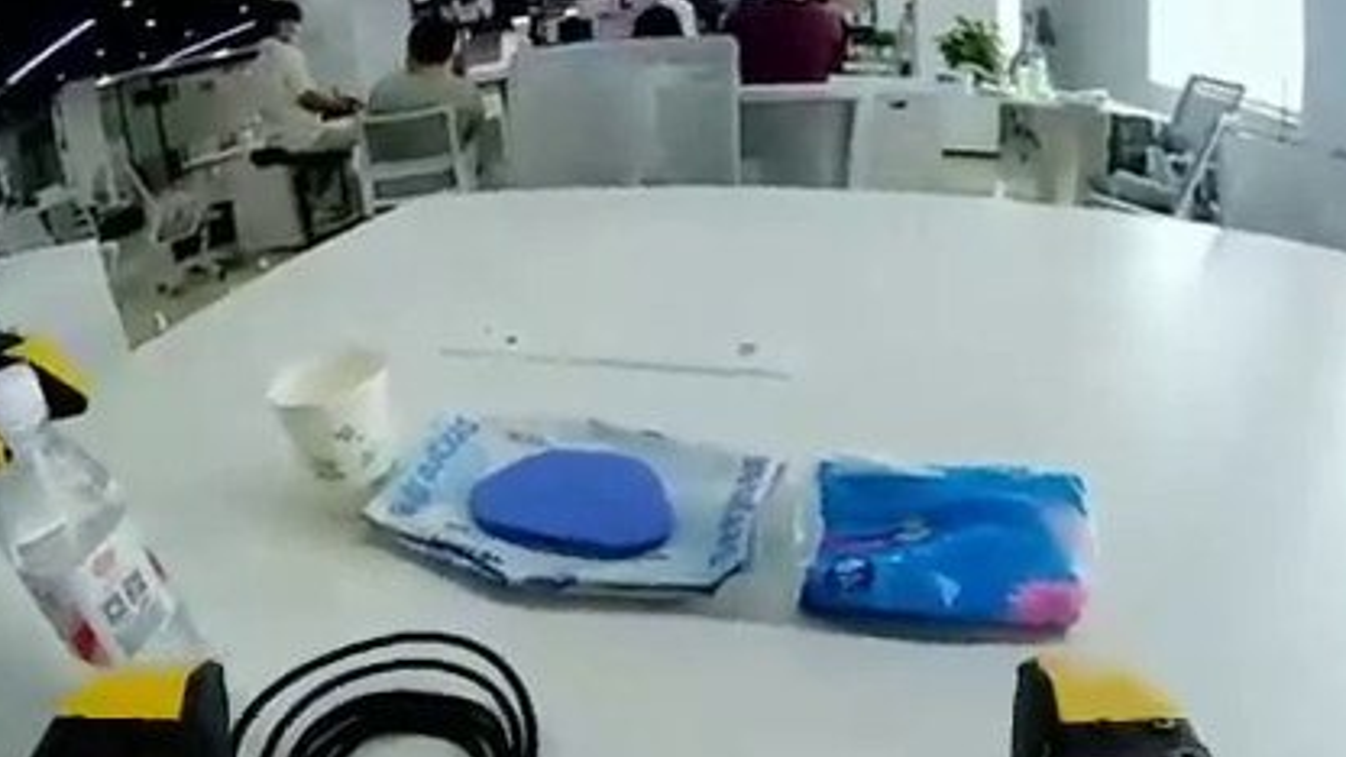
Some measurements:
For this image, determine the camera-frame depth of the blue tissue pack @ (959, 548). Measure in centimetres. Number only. 26.9
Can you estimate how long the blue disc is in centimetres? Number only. 11.1
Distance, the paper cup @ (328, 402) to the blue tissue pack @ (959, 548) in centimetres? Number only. 32.8
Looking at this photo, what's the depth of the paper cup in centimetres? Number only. 35.5
